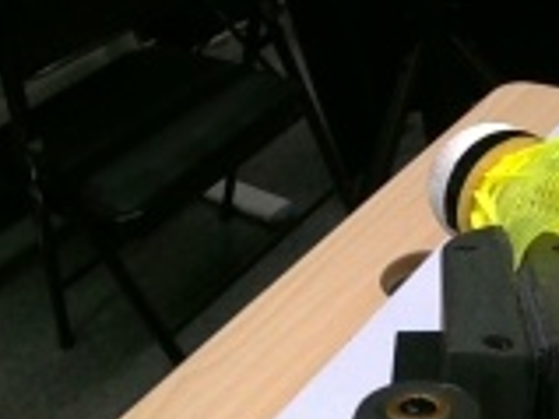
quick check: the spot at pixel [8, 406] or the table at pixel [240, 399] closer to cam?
The table at pixel [240, 399]

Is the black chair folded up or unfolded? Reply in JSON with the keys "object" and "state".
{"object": "black chair", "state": "unfolded"}

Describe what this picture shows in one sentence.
A dark gripper is over a light wooden table with a white sheet and a yellow shuttlecock with a white base on it, and a black chair stands on the dark floor behind.

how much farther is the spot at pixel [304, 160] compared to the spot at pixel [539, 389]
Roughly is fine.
1.8 metres

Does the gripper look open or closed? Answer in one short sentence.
The gripper looks closed or nearly closed.

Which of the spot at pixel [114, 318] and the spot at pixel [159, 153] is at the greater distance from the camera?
The spot at pixel [114, 318]

